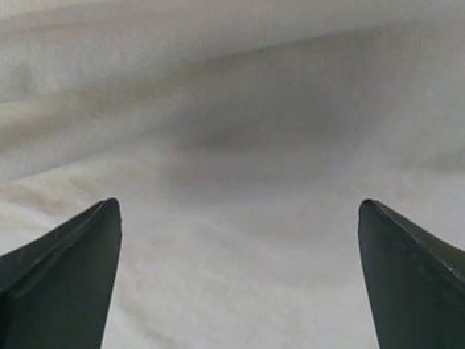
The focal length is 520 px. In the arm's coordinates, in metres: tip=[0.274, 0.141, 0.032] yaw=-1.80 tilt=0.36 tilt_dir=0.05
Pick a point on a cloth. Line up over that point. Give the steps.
Cloth: pixel (242, 31)
Where the gripper would land: (246, 167)
Gap right in the picture ≈ 0.000 m
Gap up in the picture ≈ 0.046 m
Picture right, in the arm's axes = (cos(yaw), sin(yaw)) = (cos(-1.80), sin(-1.80)) = (-0.227, -0.974)
Picture up, in the arm's axes = (-sin(yaw), cos(yaw)) = (0.974, -0.227)
Move = gap right × picture right + gap up × picture up = 0.000 × (-0.227, -0.974) + 0.046 × (0.974, -0.227) = (0.045, -0.010) m
Goal = tip + move = (0.274, 0.141) + (0.045, -0.010) = (0.319, 0.131) m
Length of the move = √(0.045² + (-0.010)²) = 0.046 m
Lined up before the move (within 0.02 m)? 0.046 ≥ 0.02, so no
